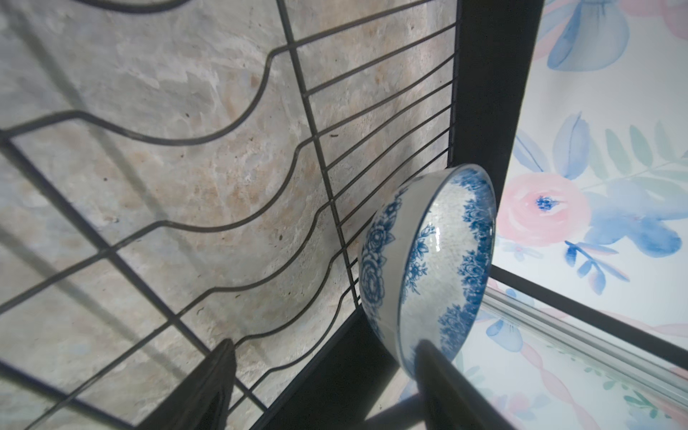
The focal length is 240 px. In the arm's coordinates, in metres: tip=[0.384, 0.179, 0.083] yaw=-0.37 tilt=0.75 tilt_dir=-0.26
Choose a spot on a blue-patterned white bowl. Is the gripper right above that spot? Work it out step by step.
Blue-patterned white bowl: pixel (428, 261)
Spot straight below the gripper: (243, 273)
Error right in the picture ≈ 0.126 m
Error up in the picture ≈ -0.022 m (measured in the arm's xy plane; from this camera angle, the point appears above the landing spot)
Picture right, in the arm's axes = (cos(yaw), sin(yaw)) = (cos(-0.37), sin(-0.37)) = (0.932, -0.362)
Picture up, in the arm's axes = (-sin(yaw), cos(yaw)) = (0.362, 0.932)
Move = error right × picture right + error up × picture up = 0.126 × (0.932, -0.362) + (-0.022) × (0.362, 0.932) = (0.109, -0.066) m
New position = tip + move = (0.384, 0.179) + (0.109, -0.066) = (0.493, 0.113) m
Distance to move = √(0.109² + (-0.066)²) = 0.127 m
Lined up (within 0.02 m)? 0.127 ≥ 0.02, so no
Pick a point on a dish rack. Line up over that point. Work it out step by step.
Dish rack: pixel (495, 93)
Spot straight below the gripper: (243, 273)
Error right in the picture ≈ 0.185 m
Error up in the picture ≈ 0.093 m
Picture right, in the arm's axes = (cos(yaw), sin(yaw)) = (cos(-0.37), sin(-0.37)) = (0.932, -0.362)
Picture up, in the arm's axes = (-sin(yaw), cos(yaw)) = (0.362, 0.932)
Move = error right × picture right + error up × picture up = 0.185 × (0.932, -0.362) + 0.093 × (0.362, 0.932) = (0.206, 0.020) m
New position = tip + move = (0.384, 0.179) + (0.206, 0.020) = (0.590, 0.199) m
Distance to move = √(0.206² + 0.020²) = 0.207 m
Lined up to begin with (within 0.02 m)? 0.207 ≥ 0.02, so no
